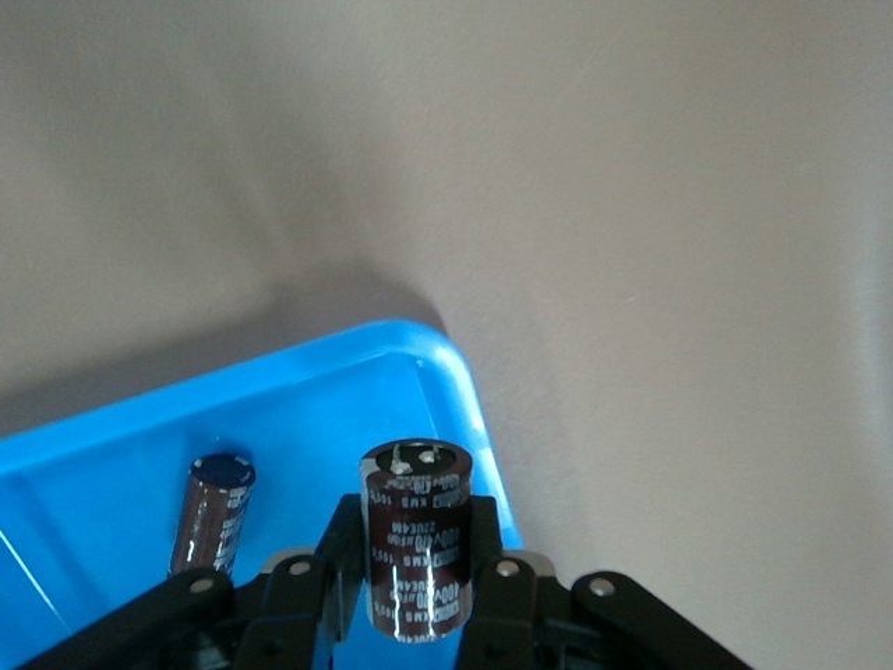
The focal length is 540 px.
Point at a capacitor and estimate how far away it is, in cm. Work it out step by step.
Location: (416, 480)
Edge pixels: (415, 438), (415, 642)
Apparent span = 642 - 438 = 204 px
Actual span ≈ 5.1 cm
Depth = focal length * actual span / apparent span = 540 * 5.1 / 204 = 13.5 cm
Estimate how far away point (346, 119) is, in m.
0.227
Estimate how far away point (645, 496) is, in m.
0.308
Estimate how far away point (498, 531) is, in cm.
13.9
